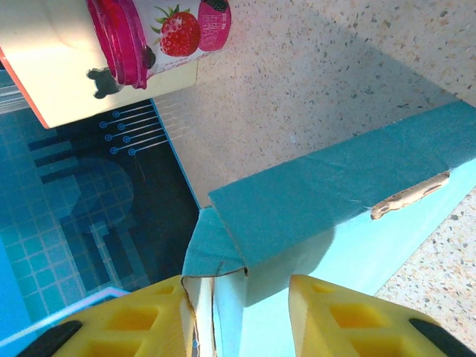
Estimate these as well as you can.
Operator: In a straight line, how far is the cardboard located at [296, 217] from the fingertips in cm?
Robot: It measures 2.9 cm.
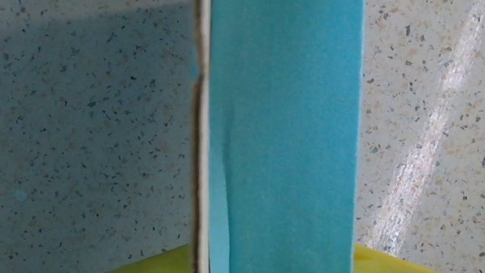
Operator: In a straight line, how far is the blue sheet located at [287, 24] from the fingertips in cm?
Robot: It measures 6.5 cm.
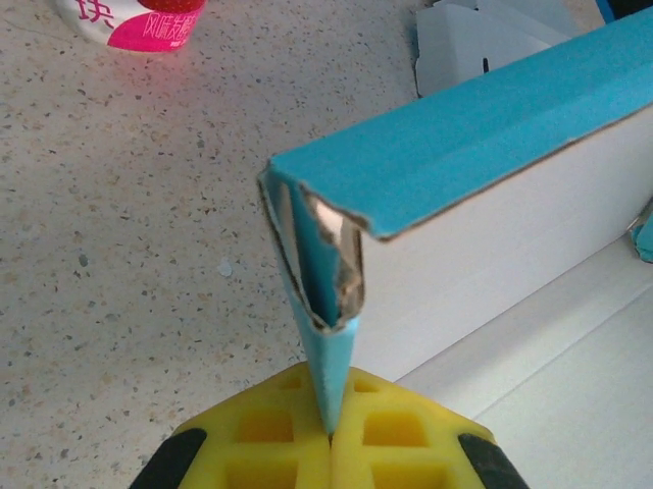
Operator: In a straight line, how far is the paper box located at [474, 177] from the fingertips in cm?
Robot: It measures 6.0 cm.
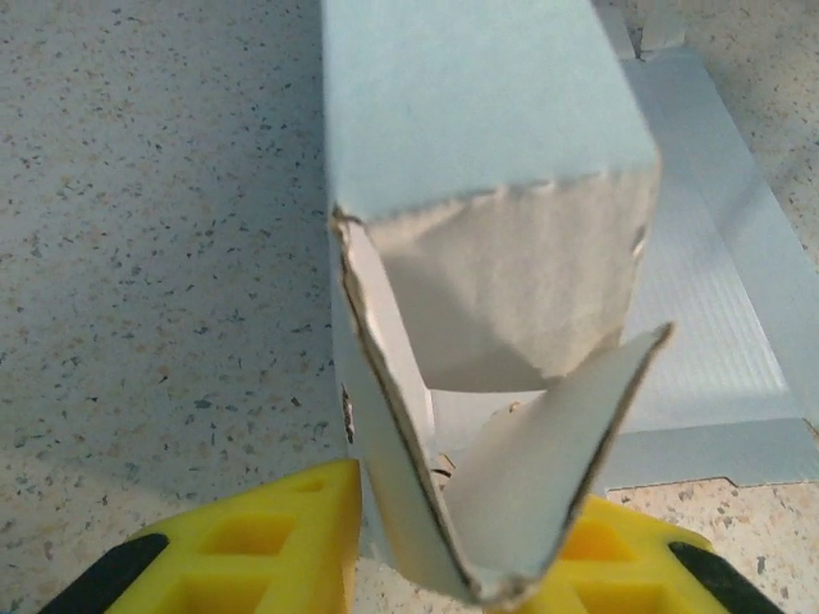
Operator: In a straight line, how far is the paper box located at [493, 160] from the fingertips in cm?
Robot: It measures 6.7 cm.
